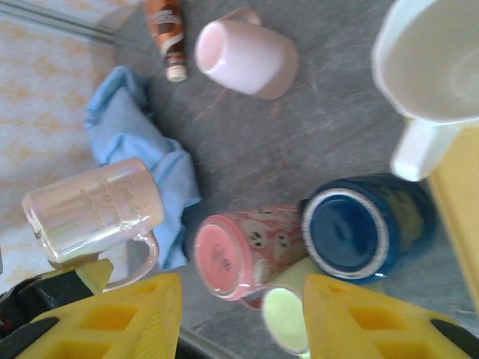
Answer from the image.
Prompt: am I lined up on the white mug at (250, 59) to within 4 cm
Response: No.

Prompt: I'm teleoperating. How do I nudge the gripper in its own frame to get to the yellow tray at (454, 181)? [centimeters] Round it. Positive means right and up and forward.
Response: 17, -4, 14

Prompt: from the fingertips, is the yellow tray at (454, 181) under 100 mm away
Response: No.

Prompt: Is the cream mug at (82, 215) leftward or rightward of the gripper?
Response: left

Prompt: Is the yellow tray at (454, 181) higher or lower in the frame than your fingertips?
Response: Higher.

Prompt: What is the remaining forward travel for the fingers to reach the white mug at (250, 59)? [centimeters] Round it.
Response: 26

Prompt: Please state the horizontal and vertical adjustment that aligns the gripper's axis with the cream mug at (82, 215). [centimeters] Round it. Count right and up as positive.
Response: -15, -8

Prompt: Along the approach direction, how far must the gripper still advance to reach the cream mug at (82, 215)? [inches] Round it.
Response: 6

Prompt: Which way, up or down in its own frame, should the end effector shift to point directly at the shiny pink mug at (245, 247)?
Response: down

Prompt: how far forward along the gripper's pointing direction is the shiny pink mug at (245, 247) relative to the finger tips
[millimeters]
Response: 144

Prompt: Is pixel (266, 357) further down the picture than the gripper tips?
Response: Yes.

